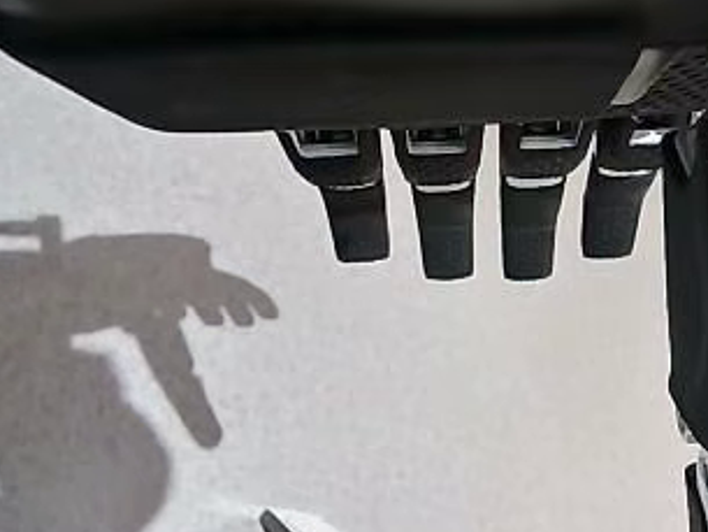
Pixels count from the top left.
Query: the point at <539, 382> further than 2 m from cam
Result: No
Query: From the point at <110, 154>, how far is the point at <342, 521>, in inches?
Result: It's about 12.9 in.
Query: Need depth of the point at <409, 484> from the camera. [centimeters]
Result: Close to 64.5 cm.
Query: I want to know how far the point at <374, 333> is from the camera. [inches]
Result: The depth is 25.9 in.
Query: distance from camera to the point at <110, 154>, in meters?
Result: It's about 0.578 m away.
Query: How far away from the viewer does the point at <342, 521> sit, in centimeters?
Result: It's roughly 60.9 cm from the lens.
